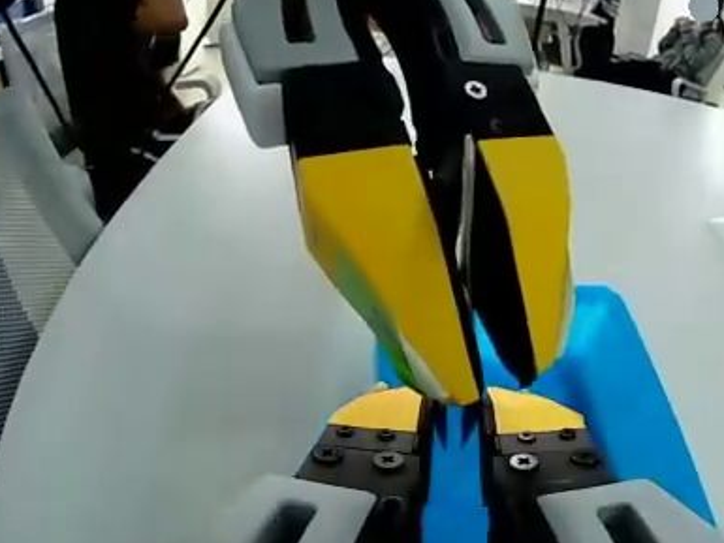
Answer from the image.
Which object has the greater depth, the spot at pixel 330,391 or the spot at pixel 185,209? Answer in a sentence. Answer: Of the pair the spot at pixel 330,391 and the spot at pixel 185,209, the one farther out is the spot at pixel 185,209.
Which object has the greater depth, the spot at pixel 557,380 or the spot at pixel 642,21? Answer in a sentence. Answer: Of the pair the spot at pixel 557,380 and the spot at pixel 642,21, the one farther out is the spot at pixel 642,21.
Which object has the greater depth, the spot at pixel 243,40 or the spot at pixel 290,183? Answer in a sentence. Answer: Of the pair the spot at pixel 243,40 and the spot at pixel 290,183, the one farther out is the spot at pixel 290,183.
What's the camera depth reading for the spot at pixel 288,468 in inches? Answer in a sentence. Answer: In this image, the depth of the spot at pixel 288,468 is roughly 6.8 in.
